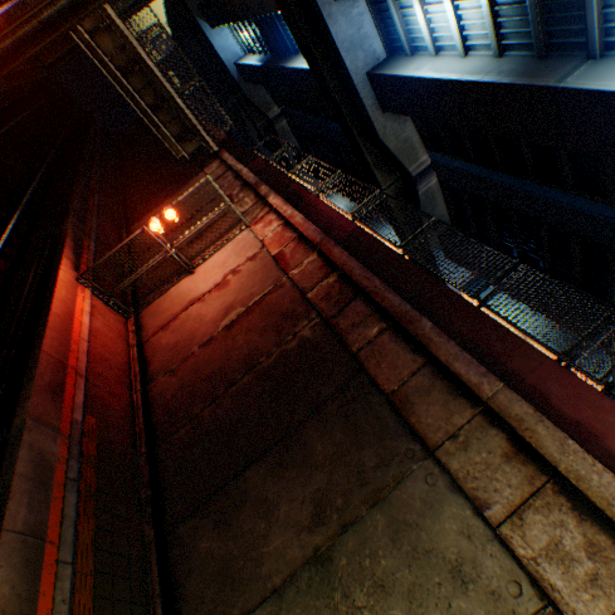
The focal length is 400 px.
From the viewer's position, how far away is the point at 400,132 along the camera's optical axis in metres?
20.7

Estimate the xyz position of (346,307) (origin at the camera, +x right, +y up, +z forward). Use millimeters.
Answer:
(864, 26, 8670)

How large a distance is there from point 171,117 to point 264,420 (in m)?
18.5

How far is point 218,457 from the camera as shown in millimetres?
8065

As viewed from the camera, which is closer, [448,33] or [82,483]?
[82,483]

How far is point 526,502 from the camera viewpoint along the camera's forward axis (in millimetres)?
4934

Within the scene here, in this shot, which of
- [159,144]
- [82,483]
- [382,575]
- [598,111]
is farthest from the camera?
[159,144]

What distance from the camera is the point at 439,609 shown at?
4864 millimetres

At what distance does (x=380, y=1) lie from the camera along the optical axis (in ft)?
54.5

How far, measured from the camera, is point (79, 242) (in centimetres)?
1430

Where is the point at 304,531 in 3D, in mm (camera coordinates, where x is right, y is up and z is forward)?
(-14, -3326, 6275)

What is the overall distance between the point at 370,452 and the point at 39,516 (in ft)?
15.9

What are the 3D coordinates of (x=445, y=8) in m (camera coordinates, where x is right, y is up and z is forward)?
(4.91, 10.62, 13.32)

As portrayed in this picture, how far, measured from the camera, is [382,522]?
18.9 feet

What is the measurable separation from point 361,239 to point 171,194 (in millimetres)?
13513

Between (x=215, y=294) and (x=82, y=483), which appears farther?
(x=215, y=294)

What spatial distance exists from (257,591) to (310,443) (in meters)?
2.16

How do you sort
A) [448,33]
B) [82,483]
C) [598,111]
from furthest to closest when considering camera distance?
[448,33], [598,111], [82,483]

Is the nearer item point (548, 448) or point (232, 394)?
point (548, 448)

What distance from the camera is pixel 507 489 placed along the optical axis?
513 centimetres

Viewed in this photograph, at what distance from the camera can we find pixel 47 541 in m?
5.99

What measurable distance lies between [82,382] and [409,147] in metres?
19.3

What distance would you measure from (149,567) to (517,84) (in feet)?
49.0
